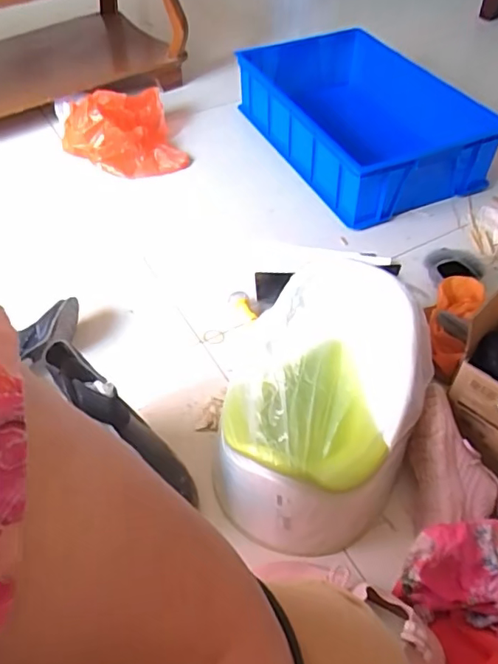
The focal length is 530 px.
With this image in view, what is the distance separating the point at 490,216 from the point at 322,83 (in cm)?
70.0

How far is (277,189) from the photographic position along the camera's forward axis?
4.453 ft

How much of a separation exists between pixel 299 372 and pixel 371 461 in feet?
0.489

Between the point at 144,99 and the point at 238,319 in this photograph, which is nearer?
the point at 238,319

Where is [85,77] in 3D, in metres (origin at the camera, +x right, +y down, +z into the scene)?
(-0.524, -0.817, 1.693)

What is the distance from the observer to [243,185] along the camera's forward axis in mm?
1385

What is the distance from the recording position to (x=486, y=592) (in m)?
0.664

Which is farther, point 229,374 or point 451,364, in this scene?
point 229,374

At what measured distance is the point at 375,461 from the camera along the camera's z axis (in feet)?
2.236

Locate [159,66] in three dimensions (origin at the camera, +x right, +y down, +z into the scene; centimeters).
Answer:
(-27.5, -81.9, 163.4)

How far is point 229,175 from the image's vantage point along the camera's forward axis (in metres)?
1.401

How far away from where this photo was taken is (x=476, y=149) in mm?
1221

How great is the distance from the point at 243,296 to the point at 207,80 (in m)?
1.000

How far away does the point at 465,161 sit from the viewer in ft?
4.064

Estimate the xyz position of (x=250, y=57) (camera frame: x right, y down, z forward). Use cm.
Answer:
(0.5, -83.4, 160.6)

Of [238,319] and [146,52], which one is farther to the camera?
[146,52]

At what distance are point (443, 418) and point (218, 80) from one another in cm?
137.6

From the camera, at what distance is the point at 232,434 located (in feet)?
2.347

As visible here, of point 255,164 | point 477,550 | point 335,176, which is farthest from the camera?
point 255,164

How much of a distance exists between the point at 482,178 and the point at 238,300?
70.7cm

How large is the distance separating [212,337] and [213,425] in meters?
0.192

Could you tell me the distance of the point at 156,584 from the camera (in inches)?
7.29

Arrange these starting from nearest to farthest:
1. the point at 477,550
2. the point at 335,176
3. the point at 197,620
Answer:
the point at 197,620 → the point at 477,550 → the point at 335,176
